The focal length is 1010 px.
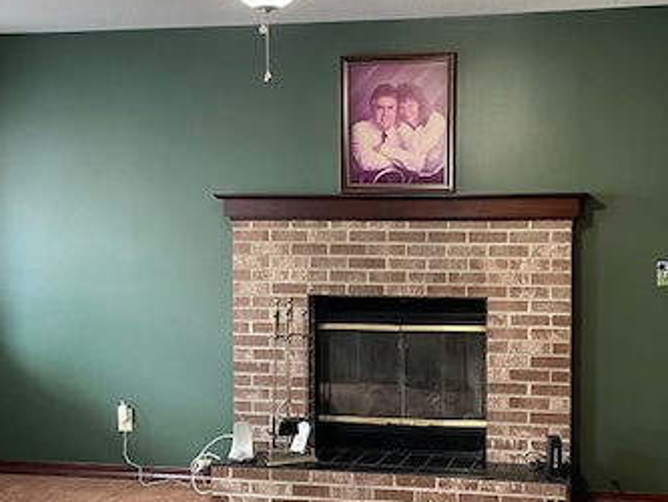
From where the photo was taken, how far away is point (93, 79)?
5.52 m

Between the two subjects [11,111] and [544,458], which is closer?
[544,458]

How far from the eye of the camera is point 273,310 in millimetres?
5208

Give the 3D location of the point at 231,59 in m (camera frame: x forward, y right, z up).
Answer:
(5.32, -0.53, 1.00)

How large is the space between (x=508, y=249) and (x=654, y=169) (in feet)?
2.60

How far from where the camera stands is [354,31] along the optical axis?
515 cm

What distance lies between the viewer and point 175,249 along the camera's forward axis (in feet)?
17.8

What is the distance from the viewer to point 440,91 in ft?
16.5

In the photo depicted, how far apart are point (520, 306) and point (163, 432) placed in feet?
6.70

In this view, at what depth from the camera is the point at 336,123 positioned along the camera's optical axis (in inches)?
204

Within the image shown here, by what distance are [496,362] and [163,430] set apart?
1848 mm

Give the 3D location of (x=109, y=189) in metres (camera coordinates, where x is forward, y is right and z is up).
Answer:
(5.51, -1.21, 0.33)

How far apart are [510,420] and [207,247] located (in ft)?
5.97

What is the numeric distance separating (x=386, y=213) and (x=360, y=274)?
335 mm

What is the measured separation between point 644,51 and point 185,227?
2.50 m

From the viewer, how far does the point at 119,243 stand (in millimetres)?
5510

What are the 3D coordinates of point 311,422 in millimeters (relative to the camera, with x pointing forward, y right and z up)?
(5174, -112, -882)

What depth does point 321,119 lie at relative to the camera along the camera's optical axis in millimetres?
5210

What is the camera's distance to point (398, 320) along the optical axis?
16.8 ft
